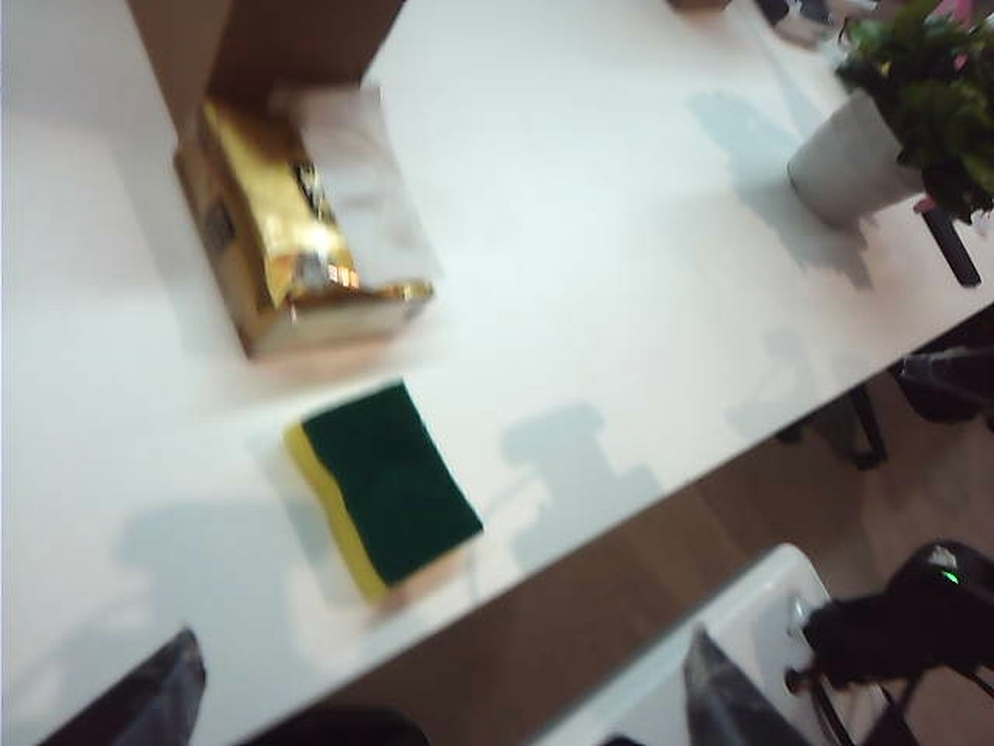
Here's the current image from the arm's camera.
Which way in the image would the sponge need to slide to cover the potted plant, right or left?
right
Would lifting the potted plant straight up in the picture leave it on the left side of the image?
no
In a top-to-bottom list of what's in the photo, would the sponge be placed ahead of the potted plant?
no
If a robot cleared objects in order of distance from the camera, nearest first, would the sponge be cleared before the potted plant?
yes
